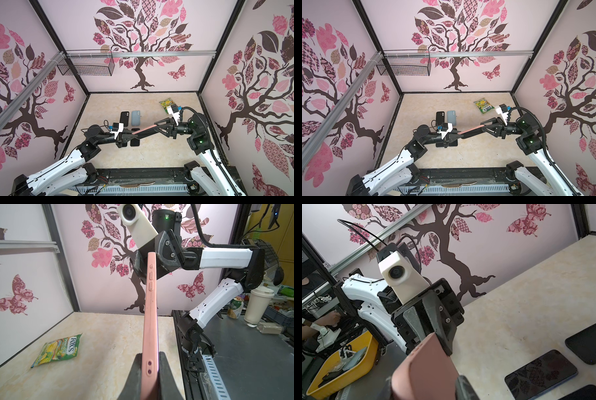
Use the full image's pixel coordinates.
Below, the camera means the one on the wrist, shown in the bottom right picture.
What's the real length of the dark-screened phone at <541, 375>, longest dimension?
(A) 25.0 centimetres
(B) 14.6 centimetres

B

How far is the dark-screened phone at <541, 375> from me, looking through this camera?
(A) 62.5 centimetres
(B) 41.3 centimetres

B

